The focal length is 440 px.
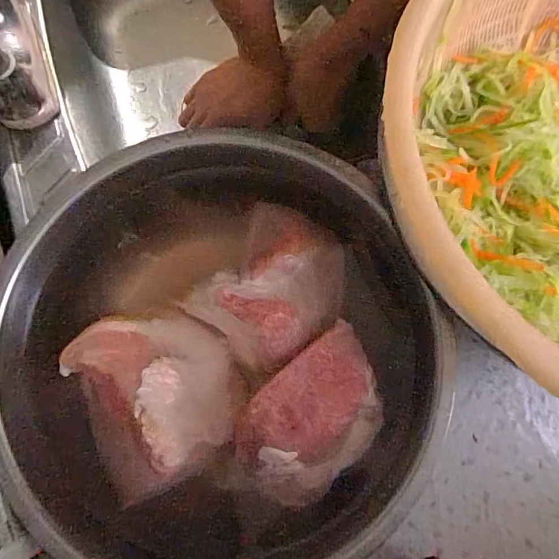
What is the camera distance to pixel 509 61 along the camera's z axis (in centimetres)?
33.5

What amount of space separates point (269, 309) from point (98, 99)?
44.0cm

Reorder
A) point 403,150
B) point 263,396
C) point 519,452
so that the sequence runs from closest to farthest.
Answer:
point 403,150 < point 263,396 < point 519,452

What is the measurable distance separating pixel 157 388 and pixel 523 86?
1.103 ft

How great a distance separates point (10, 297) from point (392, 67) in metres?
0.273

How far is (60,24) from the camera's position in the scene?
0.541m

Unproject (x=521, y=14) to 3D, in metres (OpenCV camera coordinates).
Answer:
(0.186, -0.203, 0.339)

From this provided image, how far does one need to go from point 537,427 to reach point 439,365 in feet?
0.496

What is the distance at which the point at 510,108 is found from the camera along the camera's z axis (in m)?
0.322

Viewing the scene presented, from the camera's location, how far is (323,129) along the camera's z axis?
0.517 m

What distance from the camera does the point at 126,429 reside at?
28.3cm

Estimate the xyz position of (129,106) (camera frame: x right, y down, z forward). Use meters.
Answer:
(-0.202, -0.233, 0.597)

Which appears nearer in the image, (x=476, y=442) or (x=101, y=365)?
(x=101, y=365)

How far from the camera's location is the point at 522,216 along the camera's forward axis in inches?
12.33

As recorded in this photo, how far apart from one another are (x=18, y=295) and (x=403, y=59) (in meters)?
0.276

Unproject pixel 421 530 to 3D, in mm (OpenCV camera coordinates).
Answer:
(109, 192, 338)

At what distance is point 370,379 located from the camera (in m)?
0.293

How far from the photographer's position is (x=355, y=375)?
291 mm

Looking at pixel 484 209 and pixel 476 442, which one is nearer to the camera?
pixel 484 209

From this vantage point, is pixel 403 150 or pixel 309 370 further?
pixel 309 370

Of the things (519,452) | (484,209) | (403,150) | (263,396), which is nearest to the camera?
(403,150)

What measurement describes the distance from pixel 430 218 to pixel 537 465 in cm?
24.3

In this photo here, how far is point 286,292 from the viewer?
0.306 meters
